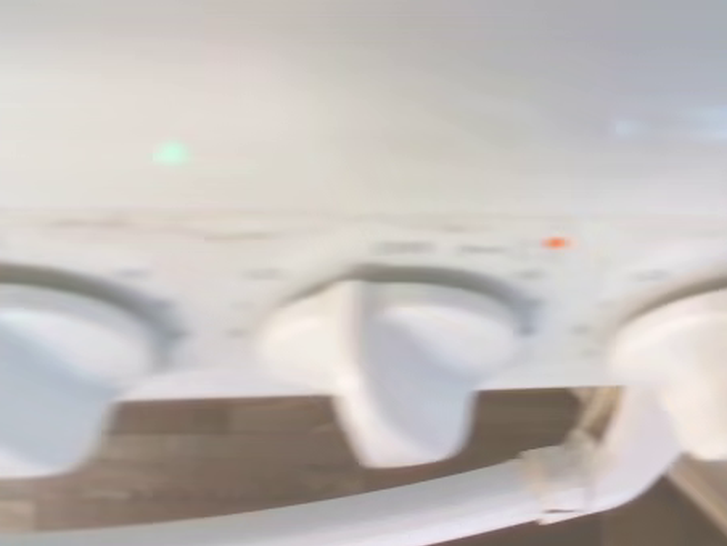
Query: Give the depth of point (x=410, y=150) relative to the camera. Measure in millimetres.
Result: about 139 millimeters
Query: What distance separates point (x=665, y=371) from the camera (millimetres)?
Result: about 192 millimeters
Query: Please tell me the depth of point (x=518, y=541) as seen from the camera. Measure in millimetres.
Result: about 1080 millimeters
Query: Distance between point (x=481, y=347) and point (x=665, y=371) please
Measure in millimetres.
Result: about 41 millimeters
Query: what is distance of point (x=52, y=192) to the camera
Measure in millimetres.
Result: about 141 millimeters
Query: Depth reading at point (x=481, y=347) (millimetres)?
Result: about 179 millimeters
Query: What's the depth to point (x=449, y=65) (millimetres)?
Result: about 133 millimeters
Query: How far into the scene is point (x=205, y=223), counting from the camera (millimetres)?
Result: about 155 millimeters
